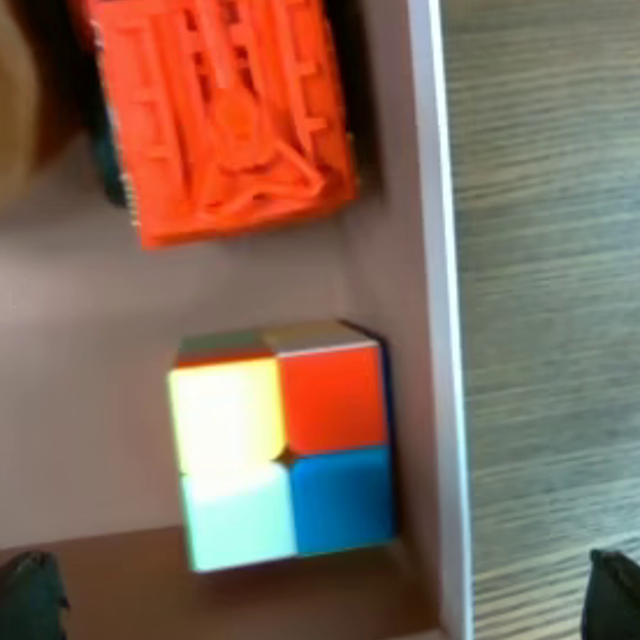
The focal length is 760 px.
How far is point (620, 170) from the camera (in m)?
0.24
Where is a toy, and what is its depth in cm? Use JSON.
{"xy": [277, 390], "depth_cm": 17.4}
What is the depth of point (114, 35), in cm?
14.4
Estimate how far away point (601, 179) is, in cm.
23.8
